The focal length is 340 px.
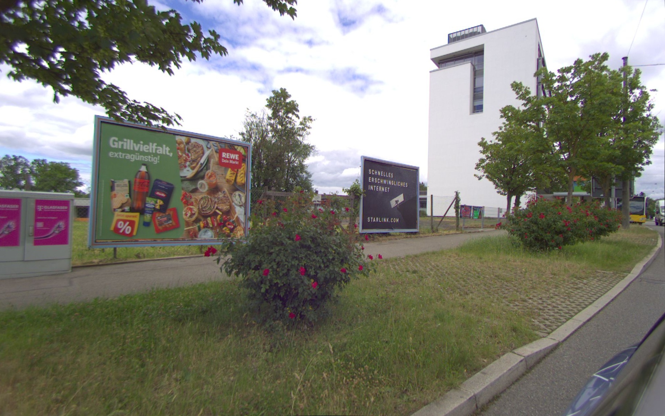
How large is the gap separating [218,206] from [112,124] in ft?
10.0

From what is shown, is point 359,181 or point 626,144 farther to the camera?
point 626,144

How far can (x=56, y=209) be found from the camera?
6545mm

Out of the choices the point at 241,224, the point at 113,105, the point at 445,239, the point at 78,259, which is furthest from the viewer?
the point at 445,239

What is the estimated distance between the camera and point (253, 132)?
33404 millimetres

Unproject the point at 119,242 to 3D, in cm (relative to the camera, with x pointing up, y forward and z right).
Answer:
(-84, 784, -475)

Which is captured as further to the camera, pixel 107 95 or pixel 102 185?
pixel 102 185

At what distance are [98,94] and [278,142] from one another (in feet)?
104

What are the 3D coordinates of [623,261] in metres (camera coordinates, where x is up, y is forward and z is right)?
(-1.44, 8.89, 7.65)

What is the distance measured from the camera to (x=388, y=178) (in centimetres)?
1399

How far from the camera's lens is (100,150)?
758 centimetres

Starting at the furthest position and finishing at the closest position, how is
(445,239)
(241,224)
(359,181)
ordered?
(445,239) > (359,181) > (241,224)

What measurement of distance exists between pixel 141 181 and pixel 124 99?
187 inches

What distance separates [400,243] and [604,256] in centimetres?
566

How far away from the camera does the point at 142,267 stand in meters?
7.23

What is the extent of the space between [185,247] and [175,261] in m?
2.22

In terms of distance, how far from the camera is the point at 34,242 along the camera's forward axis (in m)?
6.36

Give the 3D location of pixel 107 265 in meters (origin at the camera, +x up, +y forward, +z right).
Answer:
(-1.26, 7.42, -4.77)

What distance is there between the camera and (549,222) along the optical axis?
31.8ft

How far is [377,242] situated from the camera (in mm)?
12603

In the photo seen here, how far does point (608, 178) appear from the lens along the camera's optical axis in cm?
2134

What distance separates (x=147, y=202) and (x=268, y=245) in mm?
5566
